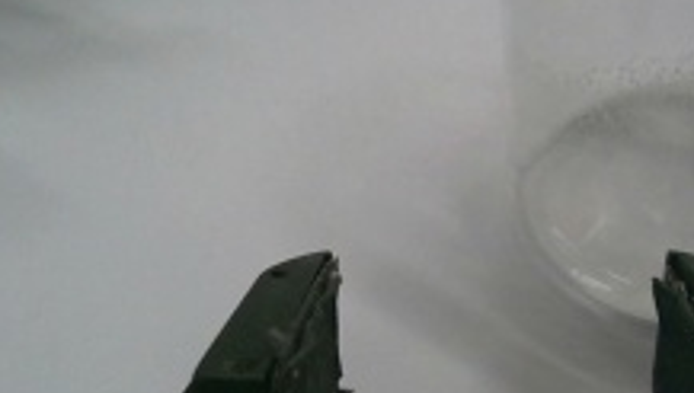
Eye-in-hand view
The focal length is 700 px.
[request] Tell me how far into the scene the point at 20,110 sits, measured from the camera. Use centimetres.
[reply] ~23.0 centimetres
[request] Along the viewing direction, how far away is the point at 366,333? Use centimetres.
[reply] ~14.7 centimetres
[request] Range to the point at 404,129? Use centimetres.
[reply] ~19.0 centimetres
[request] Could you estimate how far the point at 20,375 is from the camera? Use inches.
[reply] ~6.3 inches
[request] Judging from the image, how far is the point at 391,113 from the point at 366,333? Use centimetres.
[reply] ~7.2 centimetres
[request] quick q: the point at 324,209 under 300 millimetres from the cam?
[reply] yes
